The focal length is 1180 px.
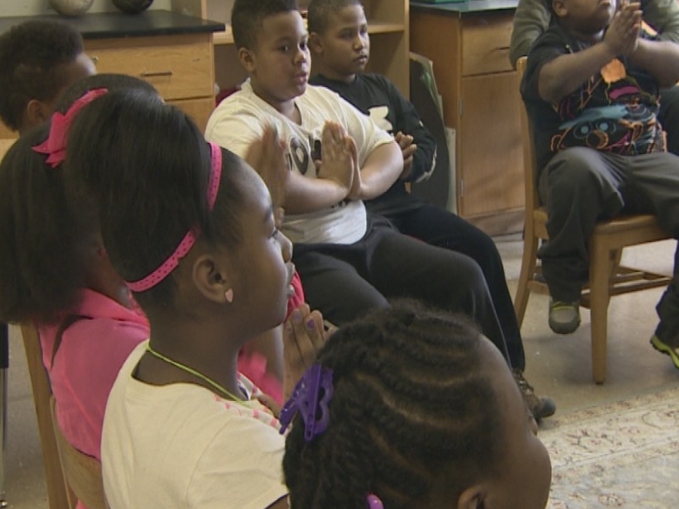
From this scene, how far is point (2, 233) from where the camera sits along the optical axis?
4.97 feet

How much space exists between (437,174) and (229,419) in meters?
3.29

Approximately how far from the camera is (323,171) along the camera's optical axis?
2585 mm

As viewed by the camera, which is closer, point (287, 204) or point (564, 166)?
point (287, 204)

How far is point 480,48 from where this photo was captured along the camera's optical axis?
14.1ft

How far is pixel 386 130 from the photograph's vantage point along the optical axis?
3014mm

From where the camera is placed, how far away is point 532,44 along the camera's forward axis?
11.8 ft

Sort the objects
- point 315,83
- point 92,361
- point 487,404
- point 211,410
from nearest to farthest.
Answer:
point 487,404 < point 211,410 < point 92,361 < point 315,83

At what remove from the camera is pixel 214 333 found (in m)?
1.25

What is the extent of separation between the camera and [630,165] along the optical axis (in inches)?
127

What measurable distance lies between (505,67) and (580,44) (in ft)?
3.58

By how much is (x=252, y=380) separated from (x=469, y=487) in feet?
2.60

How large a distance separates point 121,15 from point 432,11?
114 centimetres

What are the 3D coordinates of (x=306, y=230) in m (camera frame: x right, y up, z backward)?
(-0.07, 0.05, -2.66)

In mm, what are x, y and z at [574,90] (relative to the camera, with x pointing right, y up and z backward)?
(646, 451, -3225)

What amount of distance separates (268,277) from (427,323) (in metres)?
0.32

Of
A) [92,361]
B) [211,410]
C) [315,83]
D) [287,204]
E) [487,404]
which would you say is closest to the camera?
[487,404]

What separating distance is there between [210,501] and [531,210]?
7.81 feet

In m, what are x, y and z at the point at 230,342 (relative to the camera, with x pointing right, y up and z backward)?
(-0.12, -0.09, -1.26)

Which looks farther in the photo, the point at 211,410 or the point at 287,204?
the point at 287,204

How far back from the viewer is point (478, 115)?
438 centimetres

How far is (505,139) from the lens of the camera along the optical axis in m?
4.49

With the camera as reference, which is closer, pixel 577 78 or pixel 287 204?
pixel 287 204
